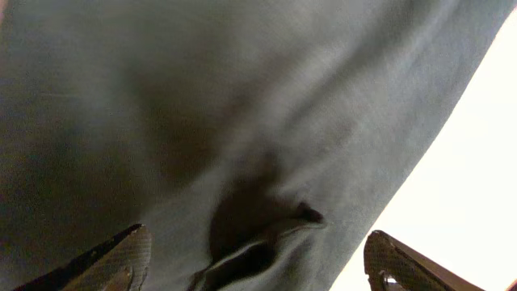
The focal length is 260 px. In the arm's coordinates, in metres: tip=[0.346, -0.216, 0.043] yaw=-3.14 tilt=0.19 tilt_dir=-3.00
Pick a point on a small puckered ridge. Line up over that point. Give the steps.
Small puckered ridge: at (279, 234)
Spot straight below the gripper: (241, 172)
Error right in the picture ≈ 0.022 m
Error up in the picture ≈ -0.044 m
Picture right, in the arm's axes = (cos(yaw), sin(yaw)) = (cos(-3.14), sin(-3.14)) = (-1.000, -0.002)
Picture up, in the arm's axes = (-sin(yaw), cos(yaw)) = (0.002, -1.000)
Move = error right * picture right + error up * picture up = 0.022 * (-1.000, -0.002) + (-0.044) * (0.002, -1.000) = (-0.022, 0.044) m
Target = tip + move = (0.346, -0.216) + (-0.022, 0.044) = (0.324, -0.172) m
Distance to move = sqrt((-0.022)^2 + 0.044^2) = 0.049 m
Lined up before the move (within 0.02 m)? 0.049 >= 0.02, so no
